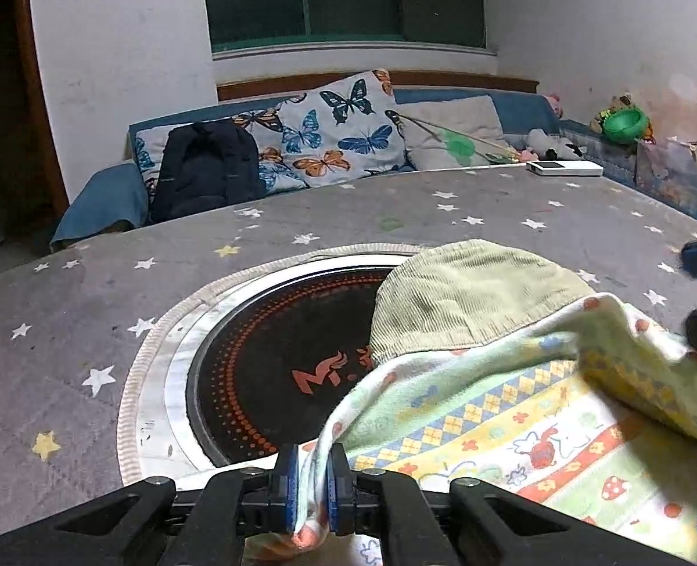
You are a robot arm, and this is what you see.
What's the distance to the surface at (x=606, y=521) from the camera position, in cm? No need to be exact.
~13cm

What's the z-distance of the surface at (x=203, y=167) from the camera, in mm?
~1248mm

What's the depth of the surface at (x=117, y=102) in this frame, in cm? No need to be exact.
~159cm

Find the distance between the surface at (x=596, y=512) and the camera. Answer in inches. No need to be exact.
~5in

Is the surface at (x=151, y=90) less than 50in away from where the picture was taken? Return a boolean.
false

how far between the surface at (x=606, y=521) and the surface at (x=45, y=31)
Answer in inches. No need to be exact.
~86in

